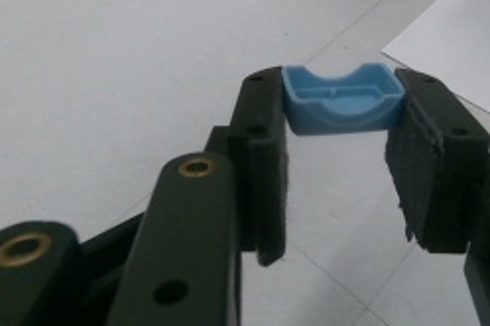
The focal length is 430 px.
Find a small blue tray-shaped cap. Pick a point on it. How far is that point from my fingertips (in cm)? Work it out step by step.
Where the fingertips would meet: at (327, 126), depth ≈ 10.8 cm
Small blue tray-shaped cap: at (319, 112), depth ≈ 9.5 cm
Forward = object depth - fingertip depth = 9.5 - 10.8 = -1.3 cm
Right of the fingertips ≈ -0.2 cm
Down from the fingertips ≈ -0.3 cm
Distance = √(forward² + right² + down²) = √((-1.3)² + (-0.2)² + (-0.3)²) = 1.3 cm
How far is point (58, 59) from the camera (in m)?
0.215
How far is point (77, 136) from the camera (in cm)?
18.8
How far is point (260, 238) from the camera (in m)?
0.086
